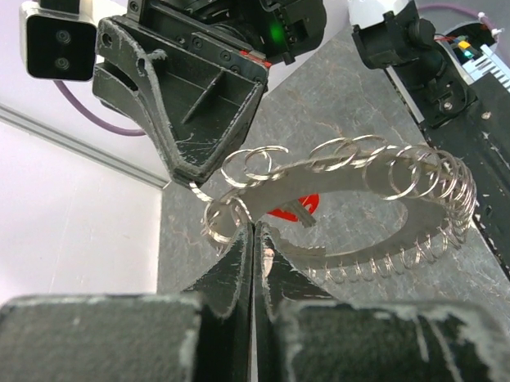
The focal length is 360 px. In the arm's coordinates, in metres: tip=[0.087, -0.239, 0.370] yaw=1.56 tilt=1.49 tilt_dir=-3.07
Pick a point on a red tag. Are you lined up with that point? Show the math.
Red tag: pixel (281, 212)
Spot straight below the gripper: (508, 334)
Gap right in the picture ≈ -0.003 m
Gap up in the picture ≈ 0.018 m
Picture right, in the arm's axes = (cos(yaw), sin(yaw)) = (cos(1.56), sin(1.56)) = (0.011, 1.000)
Picture up, in the arm's axes = (-sin(yaw), cos(yaw)) = (-1.000, 0.011)
Move = gap right × picture right + gap up × picture up = -0.003 × (0.011, 1.000) + 0.018 × (-1.000, 0.011) = (-0.018, -0.003) m
Target = tip + move = (0.087, -0.239) + (-0.018, -0.003) = (0.069, -0.242) m
Length of the move = √((-0.018)² + (-0.003)²) = 0.018 m
Lined up (within 0.02 m)? 0.018 < 0.02, so yes
